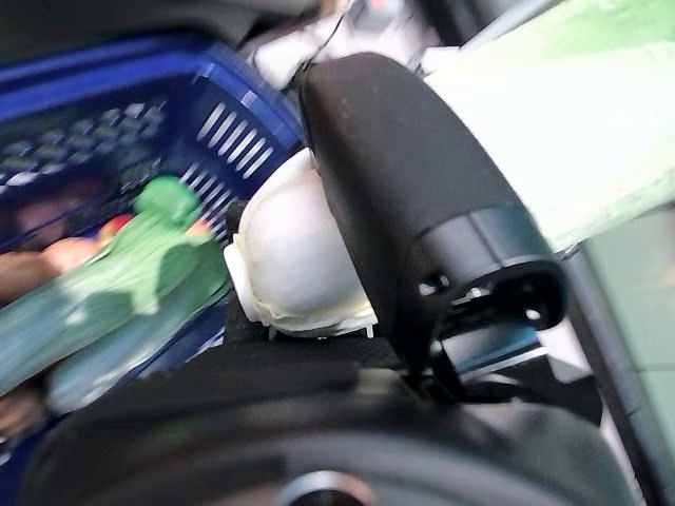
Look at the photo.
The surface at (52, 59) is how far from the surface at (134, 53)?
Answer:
roughly 69 millimetres
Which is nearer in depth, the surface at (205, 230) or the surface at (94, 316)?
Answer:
the surface at (94, 316)
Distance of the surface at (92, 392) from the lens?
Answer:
roughly 392 millimetres
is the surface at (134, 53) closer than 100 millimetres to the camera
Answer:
no
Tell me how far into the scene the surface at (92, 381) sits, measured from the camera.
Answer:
roughly 391 millimetres
